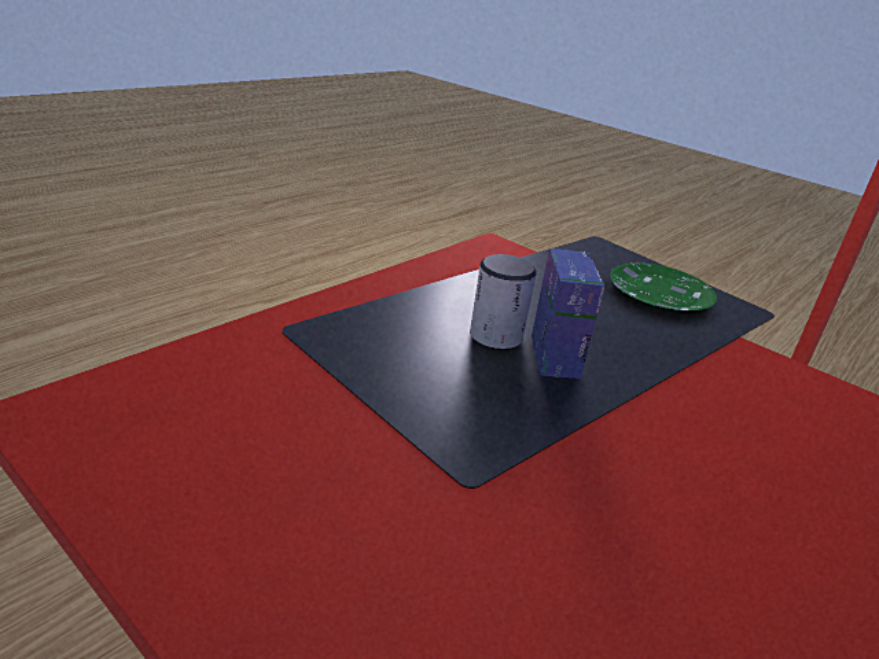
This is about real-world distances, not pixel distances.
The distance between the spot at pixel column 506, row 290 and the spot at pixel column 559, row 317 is 8.0 cm.
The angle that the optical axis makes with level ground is 30°.
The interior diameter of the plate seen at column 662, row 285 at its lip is 16.3 cm.
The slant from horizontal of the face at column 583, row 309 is 90°.
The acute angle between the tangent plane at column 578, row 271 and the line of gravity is 90°.
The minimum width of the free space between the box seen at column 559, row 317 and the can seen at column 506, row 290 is 1.4 cm.
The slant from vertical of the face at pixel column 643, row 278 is 87°.
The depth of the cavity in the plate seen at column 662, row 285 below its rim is 0.9 cm.
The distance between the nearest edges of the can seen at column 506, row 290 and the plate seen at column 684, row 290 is 23.1 cm.
